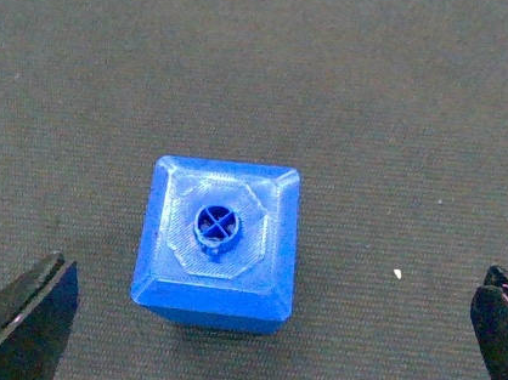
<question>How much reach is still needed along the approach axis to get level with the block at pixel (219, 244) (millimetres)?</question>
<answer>27 mm more.</answer>
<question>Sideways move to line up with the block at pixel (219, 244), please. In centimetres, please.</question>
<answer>Probably 1.3 cm to the left.</answer>
